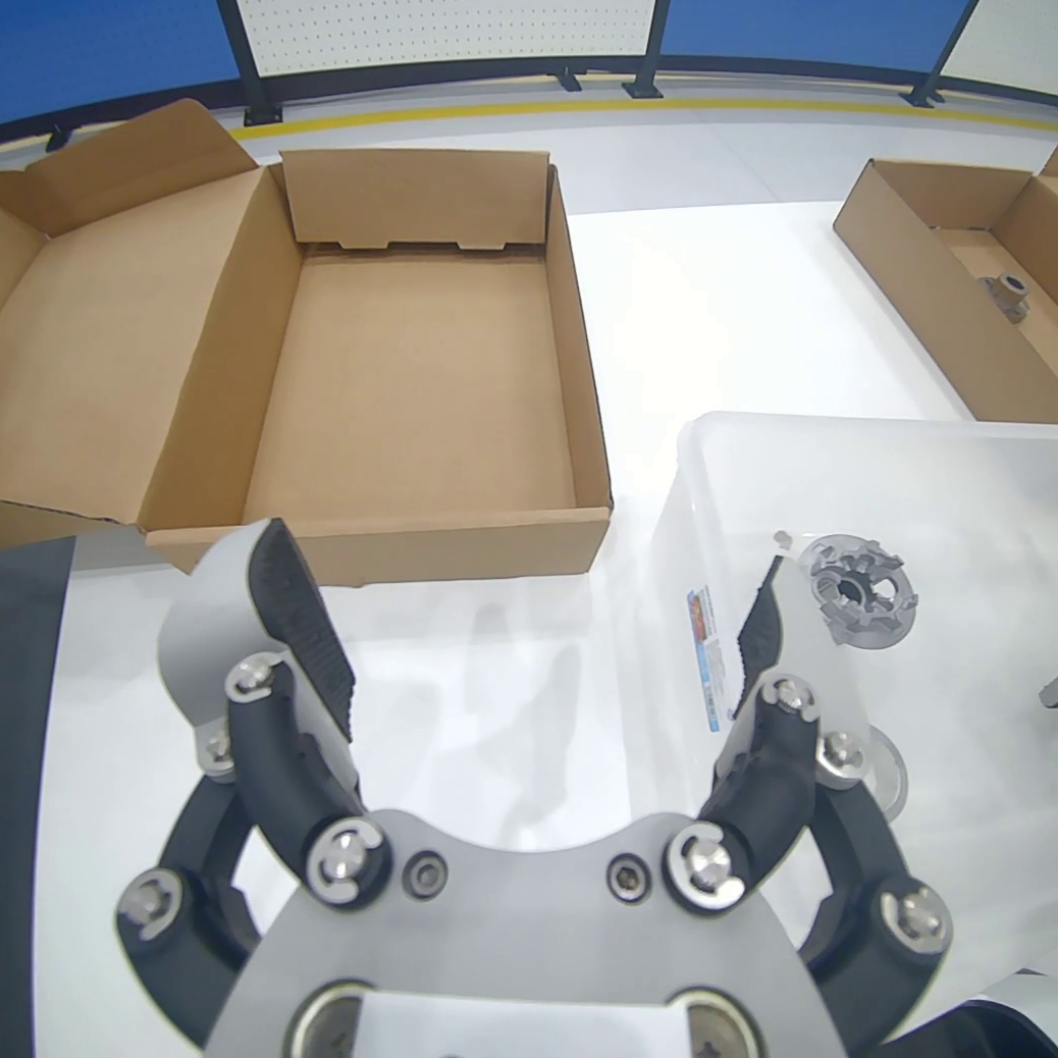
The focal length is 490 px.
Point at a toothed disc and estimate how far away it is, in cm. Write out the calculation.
Location: (858, 603)
Edges: (839, 535), (886, 647)
Apparent span = √((886 − 839)² + (647 − 535)²) = 121 px
Real span ≈ 5.7 cm
Depth = focal length × real span / apparent span = 490 × 5.7 / 121 = 23.1 cm
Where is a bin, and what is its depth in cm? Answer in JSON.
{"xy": [981, 476], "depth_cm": 26.9}
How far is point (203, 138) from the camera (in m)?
0.33
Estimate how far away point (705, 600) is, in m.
0.20
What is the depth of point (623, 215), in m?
0.45
